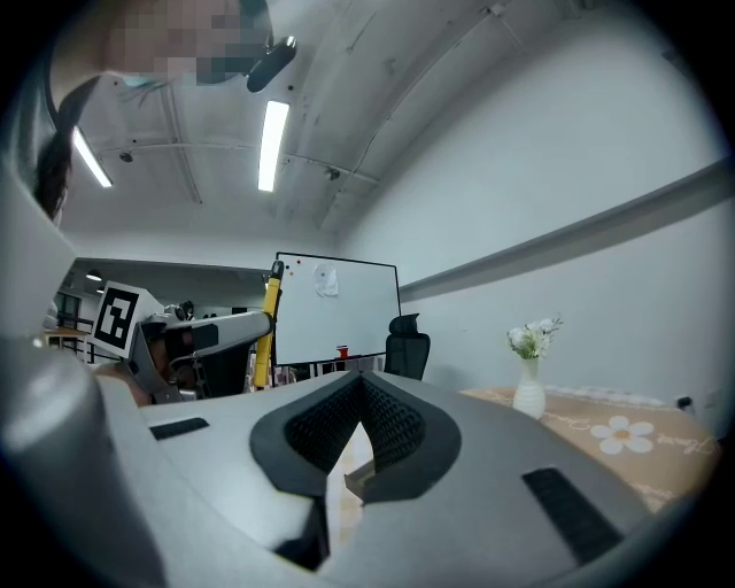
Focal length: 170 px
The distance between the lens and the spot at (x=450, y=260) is 130.1cm.
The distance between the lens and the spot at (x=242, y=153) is 171.9cm.
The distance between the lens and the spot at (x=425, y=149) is 150.5cm.
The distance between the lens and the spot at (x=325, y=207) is 297.0cm.
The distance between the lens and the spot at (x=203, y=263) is 230.8cm.
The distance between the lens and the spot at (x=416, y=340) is 116.1cm.
